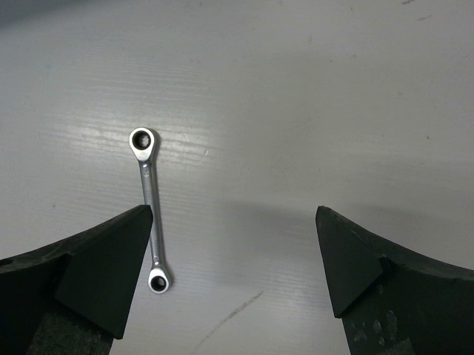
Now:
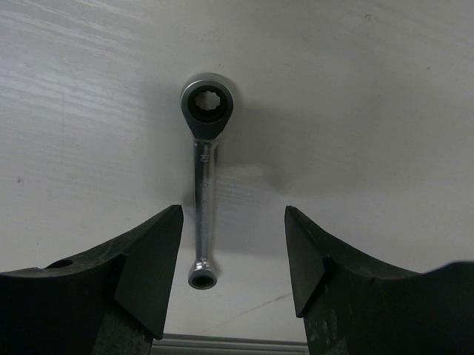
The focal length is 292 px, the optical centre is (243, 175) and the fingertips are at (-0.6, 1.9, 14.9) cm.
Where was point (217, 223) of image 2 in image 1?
[165, 227]
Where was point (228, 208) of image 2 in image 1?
[168, 213]
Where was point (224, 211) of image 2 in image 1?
[169, 217]
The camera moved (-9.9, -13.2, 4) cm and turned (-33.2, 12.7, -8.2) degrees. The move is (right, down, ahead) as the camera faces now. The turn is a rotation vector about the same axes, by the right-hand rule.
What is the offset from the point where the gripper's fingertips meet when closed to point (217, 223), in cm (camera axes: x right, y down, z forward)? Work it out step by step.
Match in image 1: (165, 227)
Lens distortion: small
Without the rotation = (165, 227) rotated by (33.2, -12.7, 8.2) degrees = (83, 26)
Parallax in y = 26 − 223 = -197 px
Pixels from centre = 26 − 175 = -149 px
Depth = (focal length × move down − pixels from centre × move ahead) / parallax = (292 × (-13.2) − (-149) × 4) / (-197) = (-3854.4 − (-596)) / (-197) = -3258.4 / (-197) = 16.5 cm
Right of the camera = (x − centre x) × depth / focal length = (217 − 243) × 16.5 / 292 = -1.5 cm
Down from the camera = (y − centre y) × depth / focal length = (223 − 175) × 16.5 / 292 = 2.7 cm
Offset = (right, down, depth) − fingertips = (-1.5, 2.7, 16.5) − (-0.6, 1.9, 14.9) = (-0.9, 0.8, 1.6) cm
Is that point where the fingertips would close? maybe
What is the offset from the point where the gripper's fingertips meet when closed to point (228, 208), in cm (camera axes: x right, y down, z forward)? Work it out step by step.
Match in image 1: (168, 213)
Lens distortion: small
Without the rotation = (168, 213) rotated by (33.2, -12.7, 8.2) degrees = (86, 8)
Parallax in y = 8 − 208 = -200 px
Pixels from centre = 8 − 175 = -167 px
Depth = (focal length × move down − pixels from centre × move ahead) / parallax = (292 × (-13.2) − (-167) × 4) / (-200) = (-3854.4 − (-668)) / (-200) = -3186.4 / (-200) = 15.9 cm
Right of the camera = (x − centre x) × depth / focal length = (228 − 243) × 15.9 / 292 = -0.8 cm
Down from the camera = (y − centre y) × depth / focal length = (208 − 175) × 15.9 / 292 = 1.8 cm
Offset = (right, down, depth) − fingertips = (-0.8, 1.8, 15.9) − (-0.6, 1.9, 14.9) = (-0.2, -0.1, 1.0) cm
Is that point where the fingertips would close? maybe
